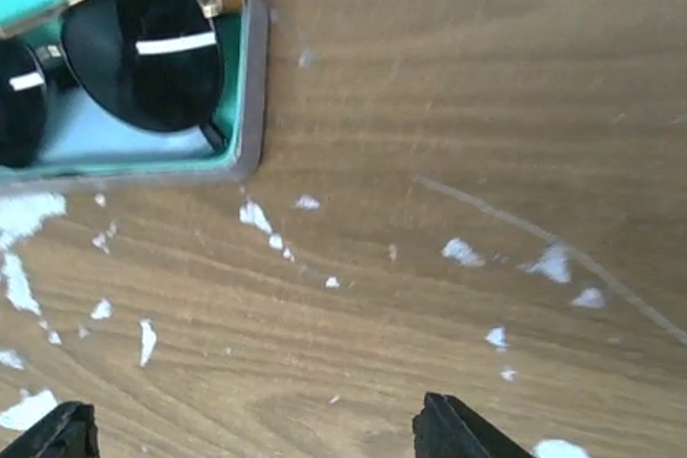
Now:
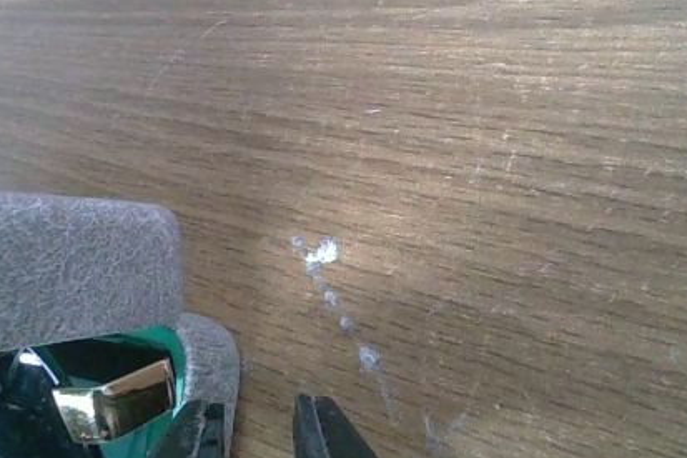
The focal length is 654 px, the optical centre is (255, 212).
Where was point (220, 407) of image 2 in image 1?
on the gripper
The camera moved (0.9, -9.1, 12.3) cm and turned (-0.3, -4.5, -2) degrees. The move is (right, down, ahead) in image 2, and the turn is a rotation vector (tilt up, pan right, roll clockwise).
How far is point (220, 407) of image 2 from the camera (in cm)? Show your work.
Same point in image 1: it moves with the camera, so can't triangulate
Estimated depth ≈ 9.6 cm
